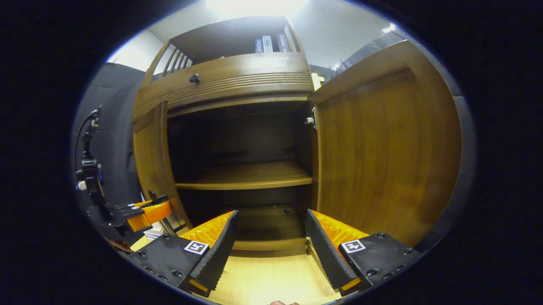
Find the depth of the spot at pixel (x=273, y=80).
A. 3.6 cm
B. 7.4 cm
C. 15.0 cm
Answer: C.
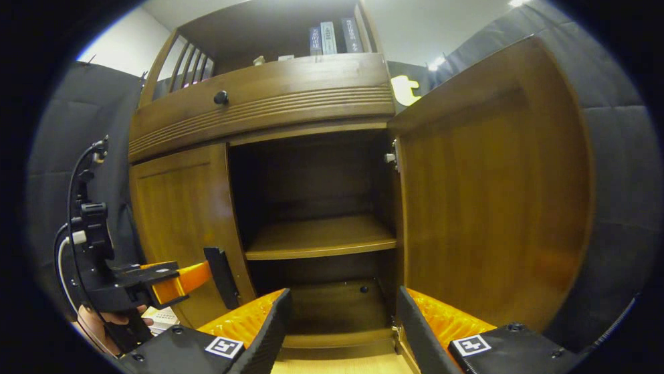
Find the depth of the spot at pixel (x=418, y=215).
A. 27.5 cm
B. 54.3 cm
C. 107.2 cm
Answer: A.
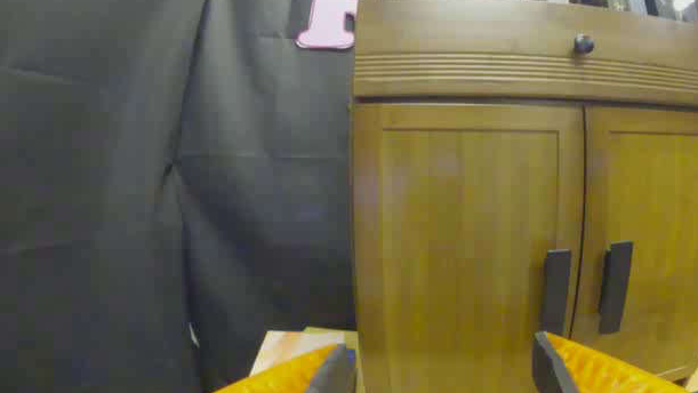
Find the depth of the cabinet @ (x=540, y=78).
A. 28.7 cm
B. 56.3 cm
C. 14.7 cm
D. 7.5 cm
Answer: A.
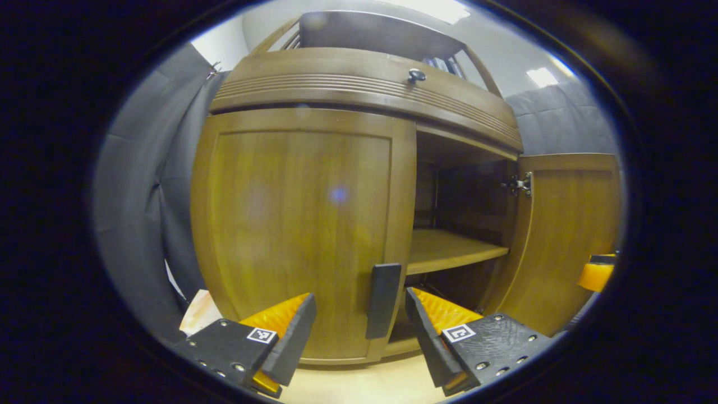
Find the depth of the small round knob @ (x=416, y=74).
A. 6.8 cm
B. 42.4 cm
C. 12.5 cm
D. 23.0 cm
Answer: C.
